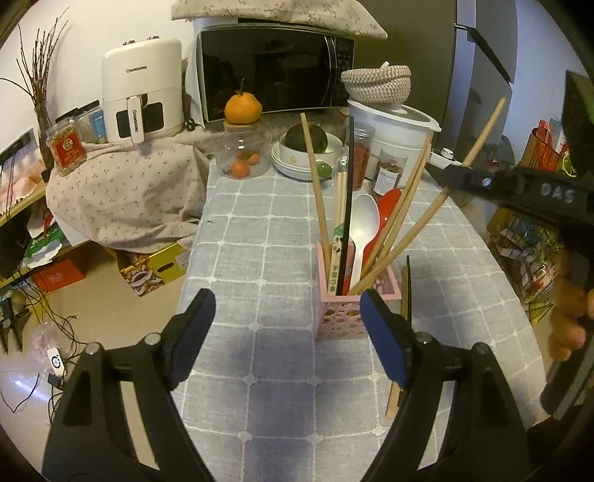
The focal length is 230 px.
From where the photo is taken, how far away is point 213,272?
1.058 ft

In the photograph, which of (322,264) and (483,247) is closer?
(322,264)

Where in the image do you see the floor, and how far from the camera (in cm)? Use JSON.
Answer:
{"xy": [111, 315], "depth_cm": 53.9}

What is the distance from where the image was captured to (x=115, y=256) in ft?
1.872

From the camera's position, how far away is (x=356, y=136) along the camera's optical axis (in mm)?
407

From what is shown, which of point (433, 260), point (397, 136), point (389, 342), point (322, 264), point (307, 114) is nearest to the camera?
point (389, 342)

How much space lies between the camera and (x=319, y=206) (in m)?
0.220

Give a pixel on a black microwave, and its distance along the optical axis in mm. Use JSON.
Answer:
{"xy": [274, 70], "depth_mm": 469}

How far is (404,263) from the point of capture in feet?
1.124

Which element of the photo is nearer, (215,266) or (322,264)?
(322,264)

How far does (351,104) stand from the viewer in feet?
1.466

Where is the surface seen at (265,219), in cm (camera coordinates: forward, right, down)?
(40.9, -3.9, -2.5)

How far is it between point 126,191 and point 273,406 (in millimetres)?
560

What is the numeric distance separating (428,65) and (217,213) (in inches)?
29.42

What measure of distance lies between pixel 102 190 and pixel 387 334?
636 mm

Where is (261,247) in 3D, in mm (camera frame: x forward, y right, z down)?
(361, -40, 23)

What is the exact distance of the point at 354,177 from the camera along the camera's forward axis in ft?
1.541

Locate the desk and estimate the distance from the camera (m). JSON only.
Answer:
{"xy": [259, 237], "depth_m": 0.377}

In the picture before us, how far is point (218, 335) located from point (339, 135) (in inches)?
27.90

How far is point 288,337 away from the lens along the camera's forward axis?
10.06 inches
